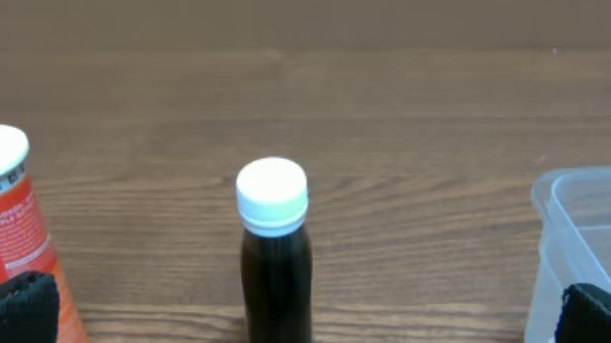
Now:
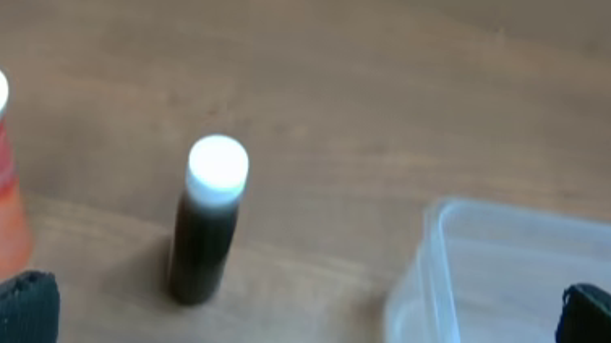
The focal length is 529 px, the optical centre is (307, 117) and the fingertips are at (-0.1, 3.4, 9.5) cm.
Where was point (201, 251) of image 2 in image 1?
[275, 292]
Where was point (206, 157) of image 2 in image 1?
[256, 177]
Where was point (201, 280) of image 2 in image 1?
out of view
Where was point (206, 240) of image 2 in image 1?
[276, 274]
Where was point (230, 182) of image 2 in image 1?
[289, 197]
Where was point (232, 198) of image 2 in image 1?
[296, 220]
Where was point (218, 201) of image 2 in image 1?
[280, 226]
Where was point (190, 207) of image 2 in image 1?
[250, 242]
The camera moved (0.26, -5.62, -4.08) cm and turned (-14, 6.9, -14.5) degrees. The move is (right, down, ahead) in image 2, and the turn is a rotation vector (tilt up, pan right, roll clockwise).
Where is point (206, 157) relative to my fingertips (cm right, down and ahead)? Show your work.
Same point in image 1: (256, 177)
Lens distortion: small
Corrected for the turn = (256, 177) rotated by (14, -6.9, 14.5) degrees = (193, 25)
Parallax in y = 25 - 157 = -132 px
Pixels from centre = 25 - 117 = -92 px
Depth = (focal length × move down - pixels from centre × move ahead) / parallax = (529 × (-5.62) - (-92) × (-4.08)) / (-132) = (-2972.98 - 375.36) / (-132) = -3348.34 / (-132) = 25.4 cm
Right of the camera = (x - centre x) × depth / focal length = (206 - 307) × 25.4 / 529 = -4.8 cm
Down from the camera = (y - centre y) × depth / focal length = (157 - 117) × 25.4 / 529 = 1.9 cm
From the fingertips = (right, down, depth) - fingertips = (-4.8, 1.9, 25.4) - (-0.1, 3.4, 9.5) = (-4.7, -1.5, 15.9) cm
Between the fingers? no
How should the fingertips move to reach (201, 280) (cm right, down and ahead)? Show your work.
Same point in image 1: out of view, so can't triangulate
Estimated depth ≈ 29.4 cm
Right of the camera = (x - centre x) × depth / focal length = (201 - 307) × 29.4 / 529 = -5.9 cm
Down from the camera = (y - centre y) × depth / focal length = (280 - 117) × 29.4 / 529 = 9.1 cm
From the fingertips = (right, down, depth) - fingertips = (-5.9, 9.1, 29.4) - (-0.1, 3.4, 9.5) = (-5.8, 5.7, 19.9) cm
Between the fingers? no
